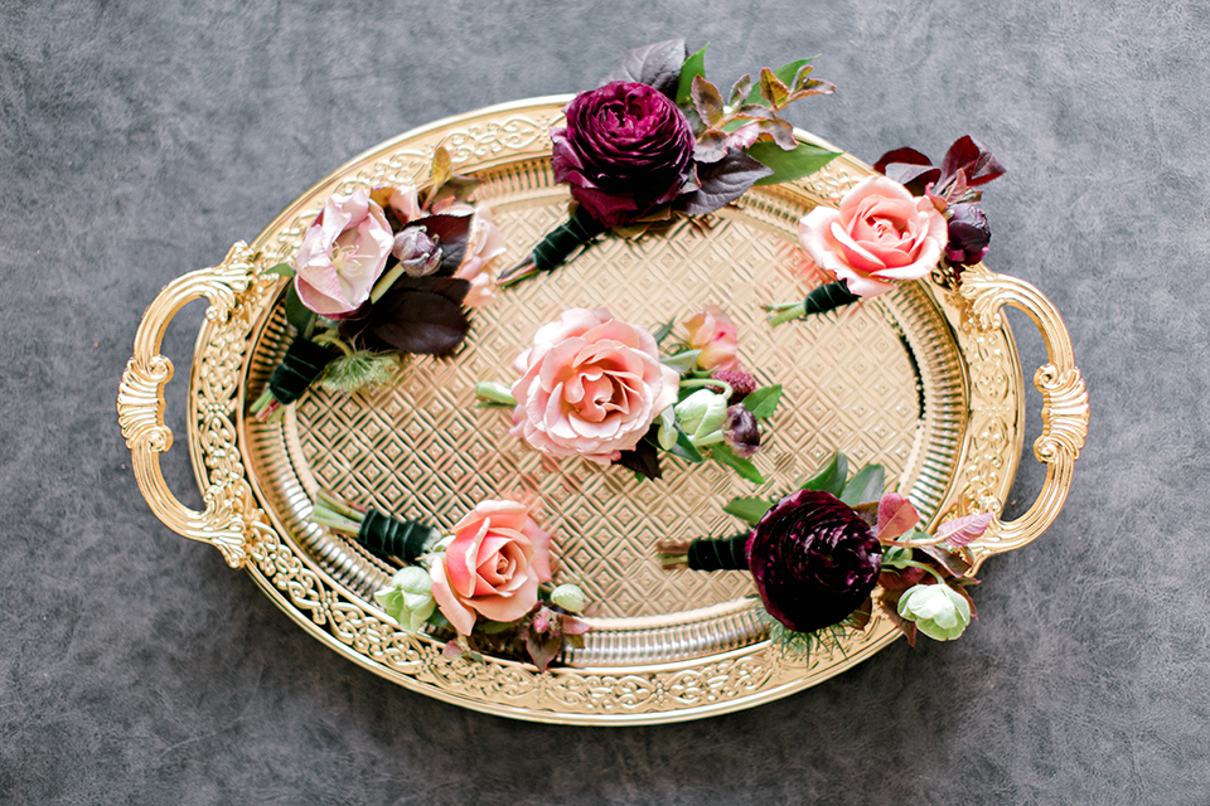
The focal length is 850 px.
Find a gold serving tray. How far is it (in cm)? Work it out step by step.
Position in the image: (601, 520)
Endpoints: (132, 445), (1085, 414)
Span in pixels = sqrt((1085 - 132)^2 + (445 - 414)^2) = 954 px
Actual span: about 41.6 cm
Depth = focal length * actual span / span in pixels = 850 * 41.6 / 954 = 37.1 cm
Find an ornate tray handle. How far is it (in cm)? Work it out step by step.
Position in the image: (150, 408)
Endpoints: (180, 277), (188, 537)
Span in pixels = sqrt((188 - 180)^2 + (537 - 277)^2) = 260 px
Actual span: about 10.7 cm
Depth = focal length * actual span / span in pixels = 850 * 10.7 / 260 = 35.0 cm
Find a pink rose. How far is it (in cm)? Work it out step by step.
Position in the image: (590, 387)
Endpoints: (513, 421), (658, 357)
Span in pixels = sqrt((658 - 513)^2 + (421 - 357)^2) = 158 px
Actual span: about 5.4 cm
Depth = focal length * actual span / span in pixels = 850 * 5.4 / 158 = 29.1 cm
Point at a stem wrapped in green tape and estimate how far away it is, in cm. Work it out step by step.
Position in the image: (395, 535)
Endpoints: (359, 528), (431, 542)
Span in pixels = sqrt((431 - 359)^2 + (542 - 528)^2) = 73 px
Actual span: about 3.1 cm
Depth = focal length * actual span / span in pixels = 850 * 3.1 / 73 = 36.1 cm
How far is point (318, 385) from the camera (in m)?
0.37
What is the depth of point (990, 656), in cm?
40.0
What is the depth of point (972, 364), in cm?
36.4
